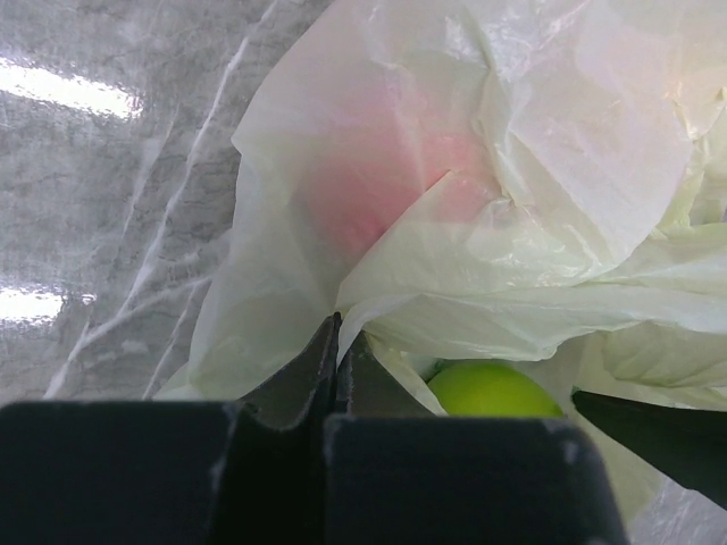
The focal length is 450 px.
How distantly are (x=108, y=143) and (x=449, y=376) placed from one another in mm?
164

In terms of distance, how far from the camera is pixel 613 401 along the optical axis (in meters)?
0.189

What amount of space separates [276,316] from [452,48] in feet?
0.413

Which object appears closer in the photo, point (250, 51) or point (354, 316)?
point (354, 316)

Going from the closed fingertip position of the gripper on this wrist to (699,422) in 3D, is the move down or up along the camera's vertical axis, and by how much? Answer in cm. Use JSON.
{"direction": "down", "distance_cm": 3.7}

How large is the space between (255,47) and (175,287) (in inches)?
3.74

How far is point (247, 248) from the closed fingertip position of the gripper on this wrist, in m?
0.055

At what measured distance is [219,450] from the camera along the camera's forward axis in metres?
0.034

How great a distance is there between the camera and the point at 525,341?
16.8 cm

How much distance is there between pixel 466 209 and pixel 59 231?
14.2 centimetres

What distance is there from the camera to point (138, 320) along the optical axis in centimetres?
16.6

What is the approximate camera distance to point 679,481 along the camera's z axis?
0.183 m

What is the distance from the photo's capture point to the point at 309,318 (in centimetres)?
18.4

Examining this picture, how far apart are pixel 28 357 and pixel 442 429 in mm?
172

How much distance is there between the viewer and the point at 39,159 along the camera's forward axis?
142 mm

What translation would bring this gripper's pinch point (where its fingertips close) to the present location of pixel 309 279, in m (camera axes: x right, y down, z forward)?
(-0.016, -0.016, 0.033)

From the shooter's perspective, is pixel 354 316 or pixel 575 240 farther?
pixel 575 240

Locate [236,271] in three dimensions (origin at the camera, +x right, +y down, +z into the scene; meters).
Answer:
(-0.050, -0.001, 0.176)

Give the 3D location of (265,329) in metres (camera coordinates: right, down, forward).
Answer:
(-0.039, 0.022, 0.181)

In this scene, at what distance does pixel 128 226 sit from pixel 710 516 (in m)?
0.587

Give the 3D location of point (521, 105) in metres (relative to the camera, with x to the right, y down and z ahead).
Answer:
(0.060, -0.064, 0.166)

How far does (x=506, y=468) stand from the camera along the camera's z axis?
3.1 centimetres

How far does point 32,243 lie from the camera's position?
0.481ft

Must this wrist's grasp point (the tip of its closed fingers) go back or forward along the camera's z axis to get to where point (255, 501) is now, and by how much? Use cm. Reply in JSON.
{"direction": "back", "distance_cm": 10.4}
